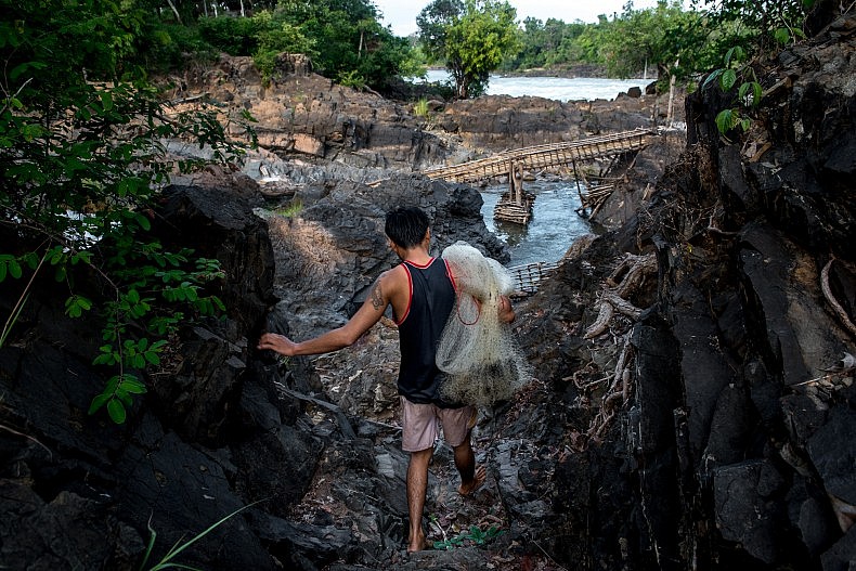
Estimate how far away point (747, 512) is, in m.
2.05
